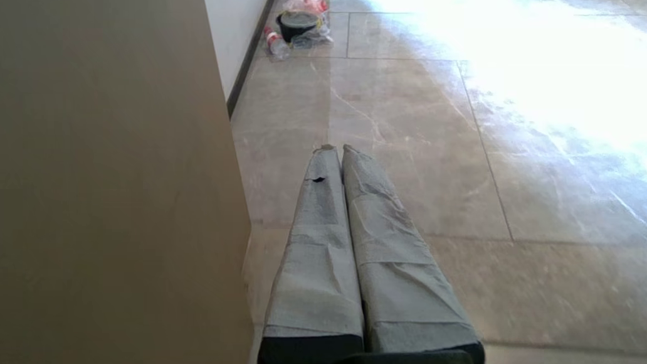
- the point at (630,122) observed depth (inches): 50
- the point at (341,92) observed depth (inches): 55
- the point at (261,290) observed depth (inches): 34
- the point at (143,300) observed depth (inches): 13
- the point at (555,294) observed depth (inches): 34
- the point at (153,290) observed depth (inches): 14
